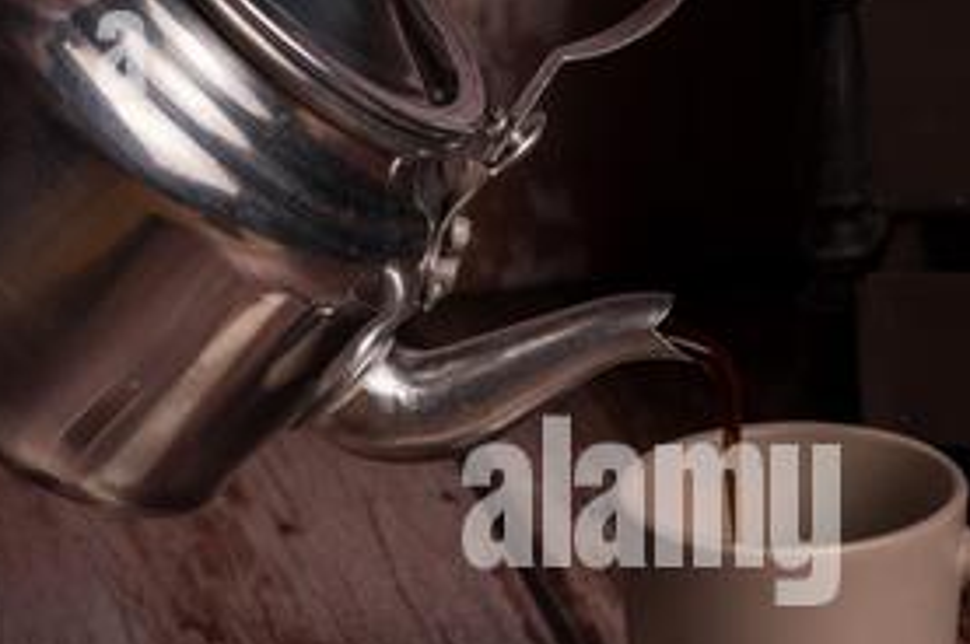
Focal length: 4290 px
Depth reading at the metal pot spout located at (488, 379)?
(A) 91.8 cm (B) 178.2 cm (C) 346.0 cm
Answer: A
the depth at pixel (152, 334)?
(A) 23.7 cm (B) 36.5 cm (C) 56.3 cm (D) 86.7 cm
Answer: D
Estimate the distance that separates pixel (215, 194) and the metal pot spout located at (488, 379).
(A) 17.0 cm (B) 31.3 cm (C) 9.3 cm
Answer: C
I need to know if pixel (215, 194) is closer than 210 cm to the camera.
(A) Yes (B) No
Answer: A
